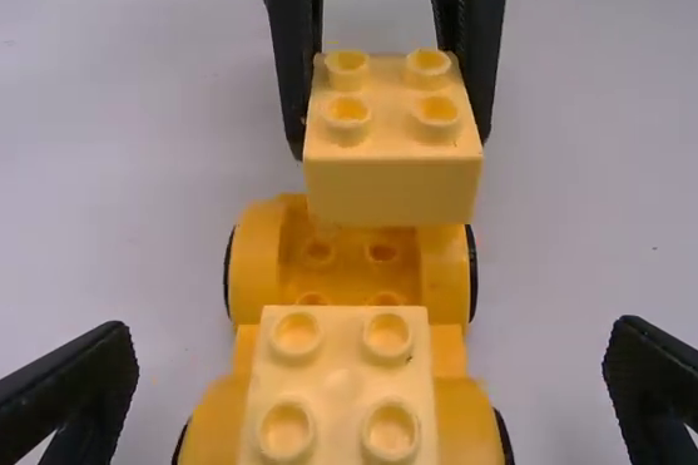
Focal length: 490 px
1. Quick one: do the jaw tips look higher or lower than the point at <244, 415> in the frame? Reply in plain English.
In the frame, the jaw tips appear higher than the point at <244, 415>.
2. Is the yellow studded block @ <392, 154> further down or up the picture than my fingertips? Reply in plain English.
In the picture, the yellow studded block @ <392, 154> appears further up.
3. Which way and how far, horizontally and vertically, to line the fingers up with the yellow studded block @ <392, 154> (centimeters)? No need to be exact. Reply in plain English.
Shift 0 centimeters to the right and 4 centimeters up.
